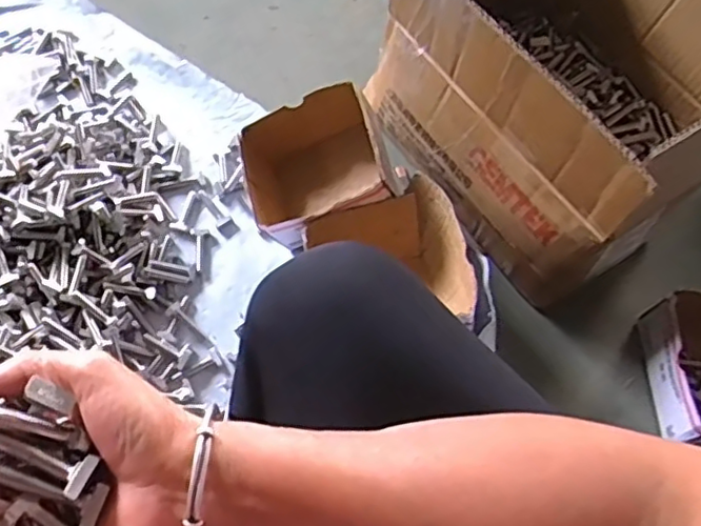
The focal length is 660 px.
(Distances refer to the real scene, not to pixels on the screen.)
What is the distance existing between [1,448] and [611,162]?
0.49m

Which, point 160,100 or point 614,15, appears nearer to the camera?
point 614,15

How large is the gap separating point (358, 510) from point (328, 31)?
2.515 feet

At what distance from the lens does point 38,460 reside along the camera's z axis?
28.9cm

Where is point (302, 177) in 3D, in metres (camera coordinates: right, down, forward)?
(-0.059, -0.104, 0.788)

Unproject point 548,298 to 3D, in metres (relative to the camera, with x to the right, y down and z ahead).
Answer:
(0.217, 0.037, 0.761)

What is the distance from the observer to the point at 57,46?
2.735 ft

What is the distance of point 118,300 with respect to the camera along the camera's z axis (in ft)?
2.26

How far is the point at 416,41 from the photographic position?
2.312ft

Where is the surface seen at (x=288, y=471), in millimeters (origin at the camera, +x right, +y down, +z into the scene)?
(-28, 92, 301)

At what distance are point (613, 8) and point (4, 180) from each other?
2.301 ft

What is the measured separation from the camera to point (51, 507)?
29.5cm

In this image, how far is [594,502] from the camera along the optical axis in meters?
0.30

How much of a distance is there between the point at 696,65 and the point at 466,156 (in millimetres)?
247

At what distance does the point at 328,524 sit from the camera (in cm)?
30.1

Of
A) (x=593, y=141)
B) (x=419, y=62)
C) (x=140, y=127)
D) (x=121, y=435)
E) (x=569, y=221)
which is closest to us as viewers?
(x=121, y=435)

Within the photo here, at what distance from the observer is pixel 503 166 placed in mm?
689

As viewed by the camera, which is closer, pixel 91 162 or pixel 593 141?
pixel 593 141

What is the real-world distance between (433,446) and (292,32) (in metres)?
0.74

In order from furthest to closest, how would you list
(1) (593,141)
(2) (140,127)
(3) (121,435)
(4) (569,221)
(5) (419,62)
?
1. (2) (140,127)
2. (5) (419,62)
3. (4) (569,221)
4. (1) (593,141)
5. (3) (121,435)

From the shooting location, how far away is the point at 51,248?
0.69m

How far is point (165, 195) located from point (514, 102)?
40.5cm

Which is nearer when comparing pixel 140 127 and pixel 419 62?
pixel 419 62
